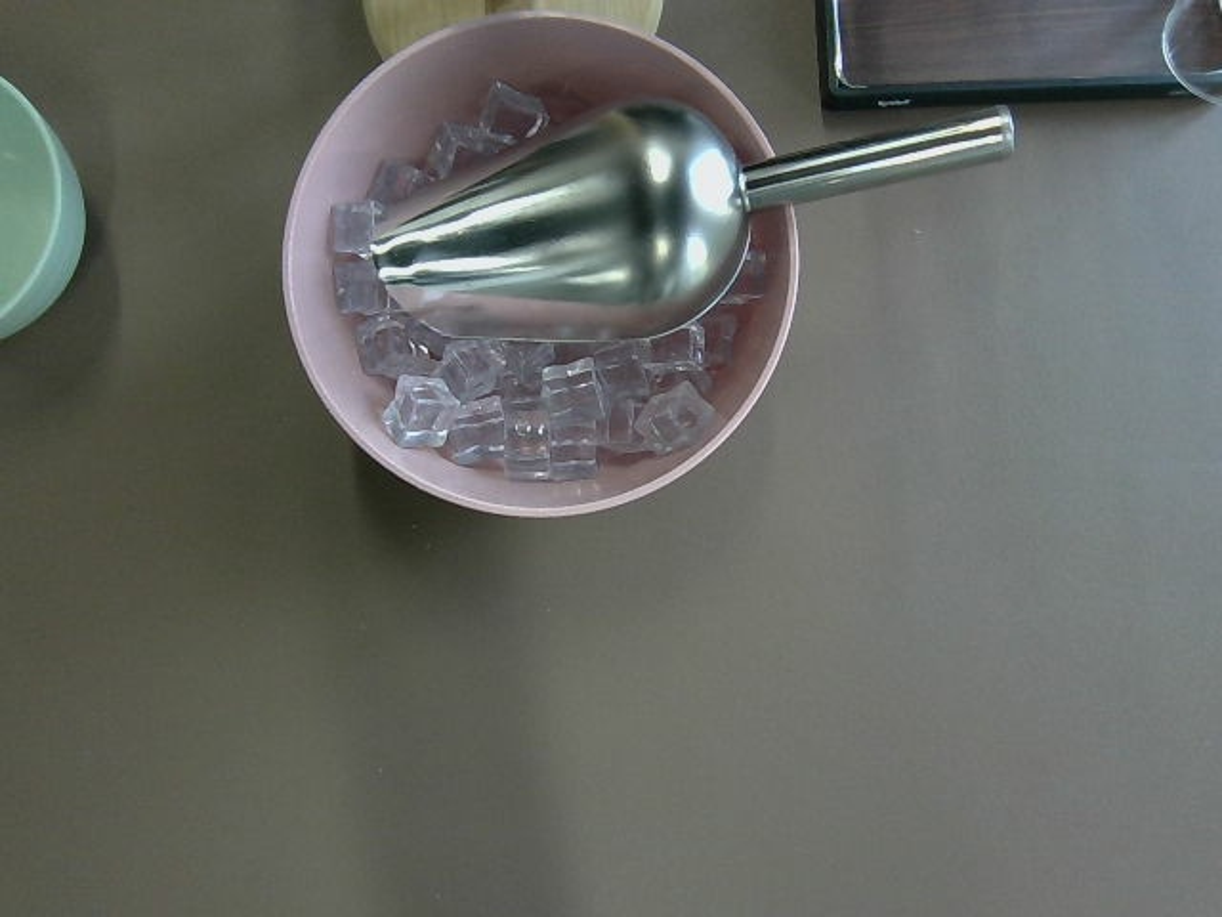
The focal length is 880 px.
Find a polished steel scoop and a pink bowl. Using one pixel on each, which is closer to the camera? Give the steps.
Polished steel scoop: at (608, 234), depth: about 32.9 cm
Pink bowl: at (554, 56), depth: about 36.8 cm
Compare the depths: 32.9 < 36.8
Closer: polished steel scoop
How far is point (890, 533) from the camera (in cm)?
42.9
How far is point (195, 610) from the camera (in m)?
0.426
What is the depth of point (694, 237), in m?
0.328
